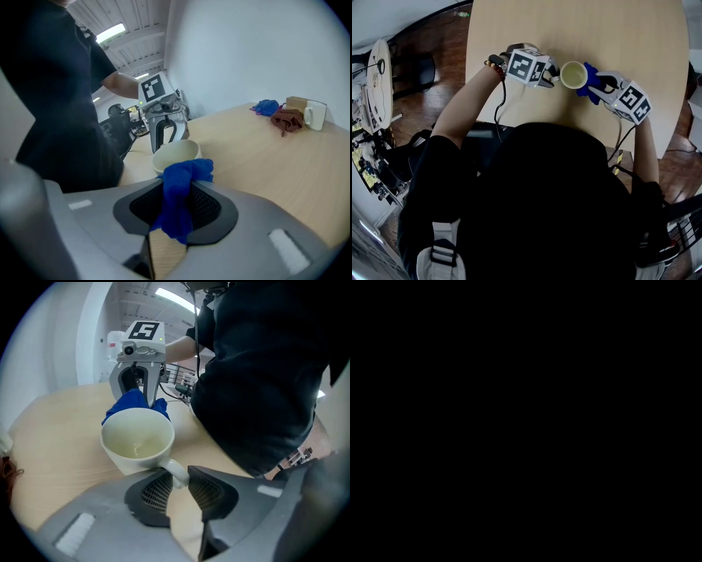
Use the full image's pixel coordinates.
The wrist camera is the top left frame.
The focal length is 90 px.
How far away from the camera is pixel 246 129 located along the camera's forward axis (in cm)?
28.8

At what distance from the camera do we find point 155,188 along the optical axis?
8.4 cm

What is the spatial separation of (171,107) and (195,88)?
1.877 meters

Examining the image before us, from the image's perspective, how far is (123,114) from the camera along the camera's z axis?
1.316 m

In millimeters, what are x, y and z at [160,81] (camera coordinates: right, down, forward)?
(-34, -132, 175)

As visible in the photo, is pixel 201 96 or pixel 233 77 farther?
pixel 201 96

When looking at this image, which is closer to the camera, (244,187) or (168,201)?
(168,201)

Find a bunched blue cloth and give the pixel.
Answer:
(178,204)

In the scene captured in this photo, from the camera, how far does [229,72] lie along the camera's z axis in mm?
675

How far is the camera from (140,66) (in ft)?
10.897

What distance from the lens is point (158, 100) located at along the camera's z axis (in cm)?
18.8

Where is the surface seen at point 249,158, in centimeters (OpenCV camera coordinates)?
(19.4, 4.9, 18.3)

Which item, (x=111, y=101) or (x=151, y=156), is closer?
(x=151, y=156)

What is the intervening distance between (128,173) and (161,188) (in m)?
0.263

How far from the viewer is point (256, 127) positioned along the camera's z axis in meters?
0.275

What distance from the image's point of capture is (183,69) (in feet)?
6.028

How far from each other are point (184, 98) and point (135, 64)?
308.9cm

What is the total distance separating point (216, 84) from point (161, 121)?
3.889 feet
